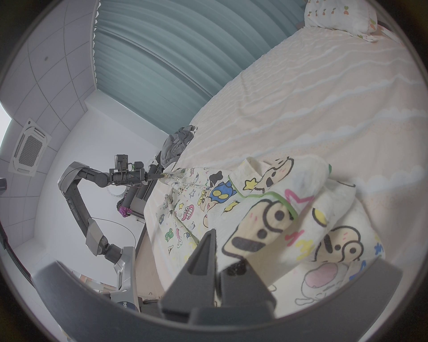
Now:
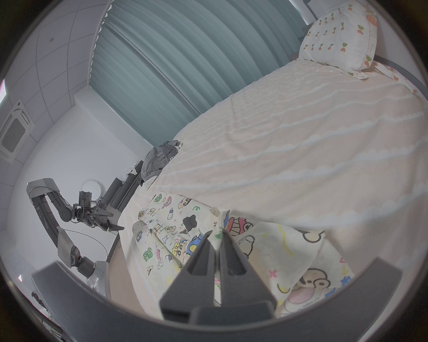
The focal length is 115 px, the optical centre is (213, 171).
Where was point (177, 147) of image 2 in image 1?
[192, 131]
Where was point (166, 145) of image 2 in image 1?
[182, 131]
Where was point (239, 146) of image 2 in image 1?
[253, 118]
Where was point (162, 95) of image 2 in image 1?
[171, 84]
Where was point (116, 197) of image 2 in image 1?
[140, 189]
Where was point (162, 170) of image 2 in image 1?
[180, 156]
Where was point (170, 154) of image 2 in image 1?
[187, 139]
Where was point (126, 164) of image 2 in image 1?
[146, 156]
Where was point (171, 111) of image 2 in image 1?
[183, 99]
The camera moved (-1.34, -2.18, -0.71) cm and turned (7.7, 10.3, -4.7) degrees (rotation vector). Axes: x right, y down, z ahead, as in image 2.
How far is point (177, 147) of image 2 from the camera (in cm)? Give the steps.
Same point in image 1: (192, 131)
Lens distortion: small
Without the rotation = (192, 131) rotated by (-7.7, -10.3, 4.7) degrees = (174, 144)
Parallax in x = 174 − 177 = -3 px, too small to triangulate
Depth ≈ 84.0 cm
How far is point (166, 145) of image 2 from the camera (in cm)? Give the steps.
Same point in image 1: (182, 131)
Lens distortion: small
Without the rotation = (182, 131) rotated by (-7.7, -10.3, 4.7) degrees = (163, 142)
Parallax in x = 163 − 166 = -3 px, too small to triangulate
Depth ≈ 82.4 cm
